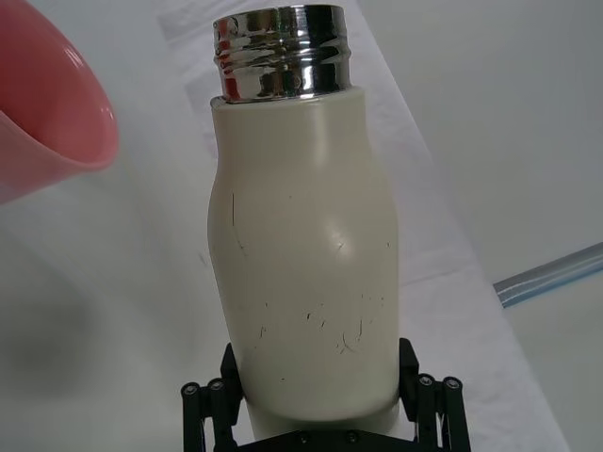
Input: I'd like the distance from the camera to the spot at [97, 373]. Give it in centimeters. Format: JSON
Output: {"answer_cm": 20.1}
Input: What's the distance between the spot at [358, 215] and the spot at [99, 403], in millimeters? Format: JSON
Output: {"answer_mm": 175}
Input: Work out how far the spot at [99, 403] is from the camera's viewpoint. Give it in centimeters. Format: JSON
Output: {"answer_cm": 19.4}
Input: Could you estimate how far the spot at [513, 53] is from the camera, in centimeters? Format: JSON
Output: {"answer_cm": 67.8}
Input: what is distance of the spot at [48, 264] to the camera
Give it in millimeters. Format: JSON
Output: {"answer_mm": 202}
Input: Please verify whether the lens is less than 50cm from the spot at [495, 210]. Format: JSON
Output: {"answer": false}
